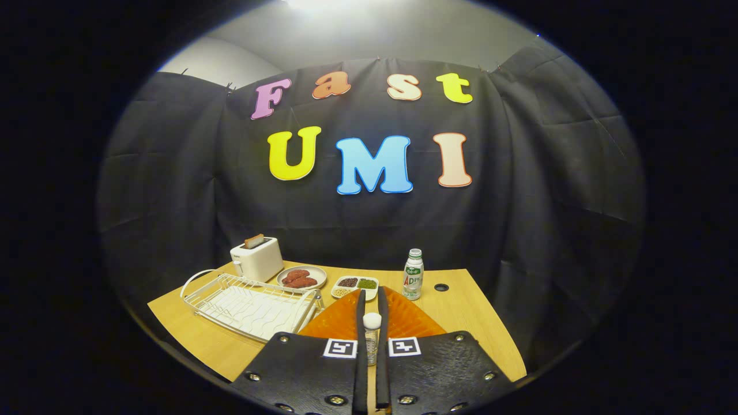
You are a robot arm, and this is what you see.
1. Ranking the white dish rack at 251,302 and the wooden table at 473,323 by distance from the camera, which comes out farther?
The white dish rack
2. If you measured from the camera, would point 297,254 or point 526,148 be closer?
Point 526,148
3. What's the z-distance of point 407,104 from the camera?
Roughly 76.3 centimetres
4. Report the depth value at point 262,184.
Roughly 87.1 centimetres
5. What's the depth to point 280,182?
Roughly 86.6 centimetres
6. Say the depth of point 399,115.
Roughly 77.7 centimetres
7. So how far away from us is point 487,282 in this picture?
Roughly 81.7 centimetres
